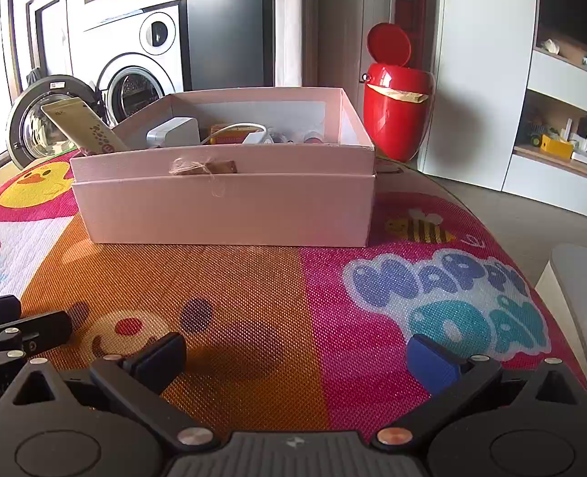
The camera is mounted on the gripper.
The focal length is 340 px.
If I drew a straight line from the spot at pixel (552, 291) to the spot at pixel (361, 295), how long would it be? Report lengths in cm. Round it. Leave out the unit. 41
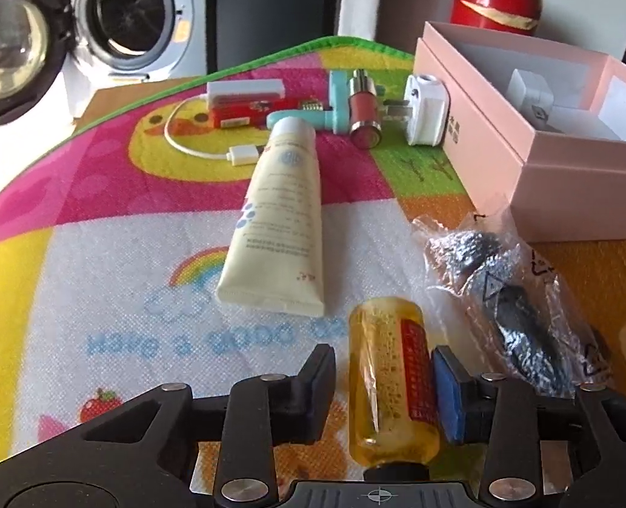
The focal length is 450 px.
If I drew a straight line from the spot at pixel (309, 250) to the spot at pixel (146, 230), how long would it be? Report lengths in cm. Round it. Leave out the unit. 9
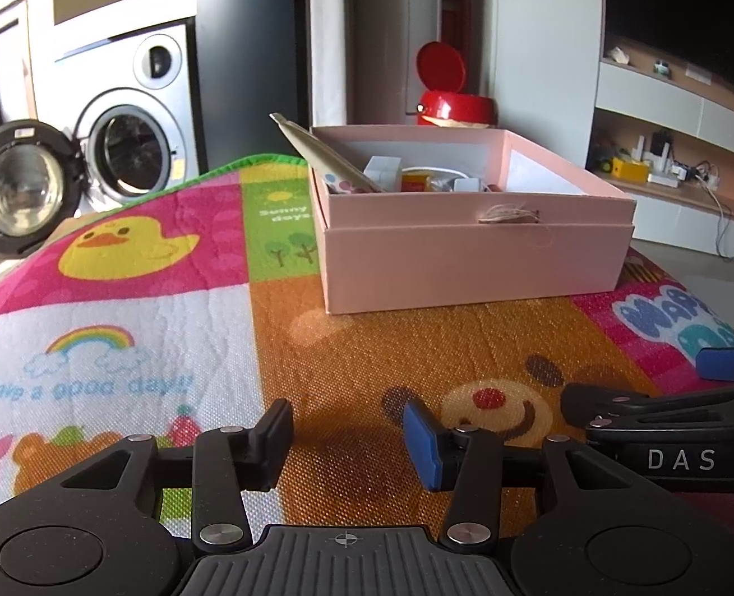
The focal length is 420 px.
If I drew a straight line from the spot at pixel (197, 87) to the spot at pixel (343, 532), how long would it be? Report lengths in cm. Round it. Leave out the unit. 134
